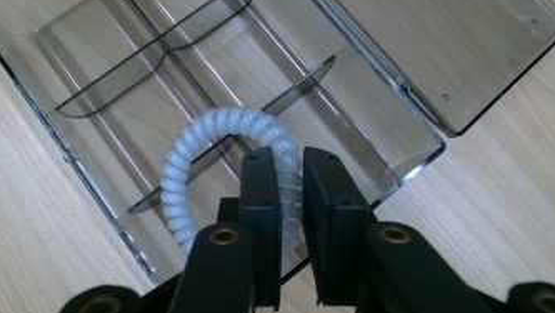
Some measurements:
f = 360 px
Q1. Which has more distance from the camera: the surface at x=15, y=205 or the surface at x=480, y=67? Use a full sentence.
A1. Between the surface at x=480, y=67 and the surface at x=15, y=205, the greater distance from the camera belongs to the surface at x=480, y=67.

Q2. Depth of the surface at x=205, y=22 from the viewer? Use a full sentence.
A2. Measured from the camera, the surface at x=205, y=22 is 18.4 cm away.

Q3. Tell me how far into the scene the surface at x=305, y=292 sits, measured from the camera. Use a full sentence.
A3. The depth of the surface at x=305, y=292 is 17.9 cm.

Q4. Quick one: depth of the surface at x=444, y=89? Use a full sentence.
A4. The surface at x=444, y=89 is at a depth of 20.0 cm.

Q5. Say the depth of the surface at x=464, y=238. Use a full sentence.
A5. The surface at x=464, y=238 lies at roughly 18.8 cm from the camera.

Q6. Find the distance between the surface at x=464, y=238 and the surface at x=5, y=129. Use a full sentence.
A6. The surface at x=464, y=238 and the surface at x=5, y=129 are 24.4 cm apart.

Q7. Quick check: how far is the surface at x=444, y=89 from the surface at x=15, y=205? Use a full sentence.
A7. The segment joining the surface at x=444, y=89 and the surface at x=15, y=205 has a length of 23.3 cm.

